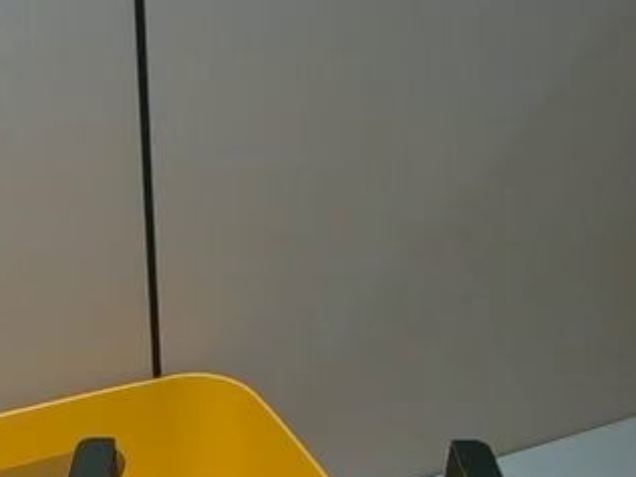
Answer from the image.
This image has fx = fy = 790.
whats closer to the camera pixel (29,89) or pixel (256,463)
Answer:
pixel (29,89)
What distance separates pixel (371,141) from the camera? Use inches.
Answer:
14.9 inches
What distance is pixel (457,286) from the camera at? Use inches.
Answer:
17.5 inches
Which is closer: pixel (486,268), pixel (137,113)?
Answer:
pixel (137,113)
